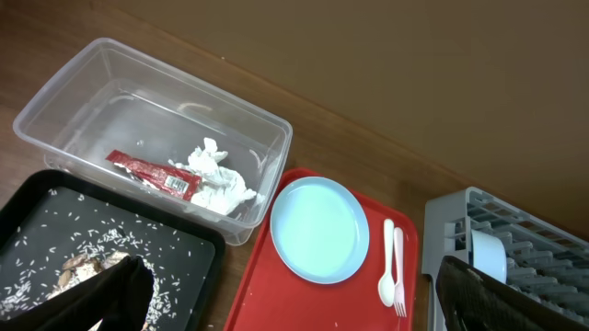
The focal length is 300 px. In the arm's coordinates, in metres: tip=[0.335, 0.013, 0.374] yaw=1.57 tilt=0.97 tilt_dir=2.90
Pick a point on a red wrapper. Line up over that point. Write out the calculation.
Red wrapper: pixel (172, 179)
Where the gripper would land: (202, 304)
Error right in the picture ≈ -0.068 m
Error up in the picture ≈ 0.166 m
Picture right, in the arm's axes = (cos(yaw), sin(yaw)) = (cos(1.57), sin(1.57)) = (0.001, 1.000)
Picture up, in the arm's axes = (-sin(yaw), cos(yaw)) = (-1.000, 0.001)
Move = error right · picture right + error up · picture up = -0.068 · (0.001, 1.000) + 0.166 · (-1.000, 0.001) = (-0.166, -0.068) m
New position = tip + move = (0.335, 0.013) + (-0.166, -0.068) = (0.169, -0.055) m
Length of the move = √((-0.166)² + (-0.068)²) = 0.179 m
Already lined up (within 0.02 m)? 0.179 ≥ 0.02, so no
